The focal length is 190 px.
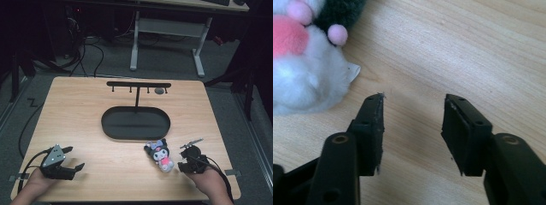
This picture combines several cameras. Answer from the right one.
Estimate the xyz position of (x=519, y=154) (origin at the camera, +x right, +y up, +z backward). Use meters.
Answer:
(0.037, -0.017, -0.064)

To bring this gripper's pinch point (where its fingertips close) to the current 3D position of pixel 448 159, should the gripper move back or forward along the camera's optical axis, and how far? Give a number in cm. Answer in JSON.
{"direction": "forward", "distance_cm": 1.8}

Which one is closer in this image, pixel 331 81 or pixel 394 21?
pixel 331 81

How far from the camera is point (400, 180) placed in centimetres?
12.6

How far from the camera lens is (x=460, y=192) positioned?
13.1 cm

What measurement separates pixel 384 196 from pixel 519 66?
0.134 m

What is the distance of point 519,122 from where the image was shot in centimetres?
13.8

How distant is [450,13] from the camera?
0.134 m

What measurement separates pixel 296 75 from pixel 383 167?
0.269ft

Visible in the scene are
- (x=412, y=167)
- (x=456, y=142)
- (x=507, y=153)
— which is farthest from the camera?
(x=412, y=167)

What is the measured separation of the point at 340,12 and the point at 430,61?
0.066 metres

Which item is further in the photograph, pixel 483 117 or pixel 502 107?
pixel 502 107

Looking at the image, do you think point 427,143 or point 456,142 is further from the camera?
point 427,143

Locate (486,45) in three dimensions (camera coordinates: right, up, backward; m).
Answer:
(0.056, 0.041, -0.137)

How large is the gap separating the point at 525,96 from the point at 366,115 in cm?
12.1

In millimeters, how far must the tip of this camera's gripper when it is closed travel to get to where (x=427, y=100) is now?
22

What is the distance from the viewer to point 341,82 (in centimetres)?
9.6

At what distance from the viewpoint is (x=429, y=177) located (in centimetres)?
12.8

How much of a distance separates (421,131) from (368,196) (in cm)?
5.6

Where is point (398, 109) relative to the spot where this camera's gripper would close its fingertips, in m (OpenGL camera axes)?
(-0.010, 0.001, -0.015)

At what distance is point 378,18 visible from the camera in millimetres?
128

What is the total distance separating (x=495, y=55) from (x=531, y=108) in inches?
1.84

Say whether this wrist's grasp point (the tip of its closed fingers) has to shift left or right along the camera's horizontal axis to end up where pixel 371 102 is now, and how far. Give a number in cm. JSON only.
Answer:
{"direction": "left", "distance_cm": 2.1}

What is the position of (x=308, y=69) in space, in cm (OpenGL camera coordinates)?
(-4.1, 1.3, -7.3)

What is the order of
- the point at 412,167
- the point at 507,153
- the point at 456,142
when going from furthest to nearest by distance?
the point at 412,167
the point at 456,142
the point at 507,153

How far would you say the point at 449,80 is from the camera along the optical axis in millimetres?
133

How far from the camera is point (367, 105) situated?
86 millimetres
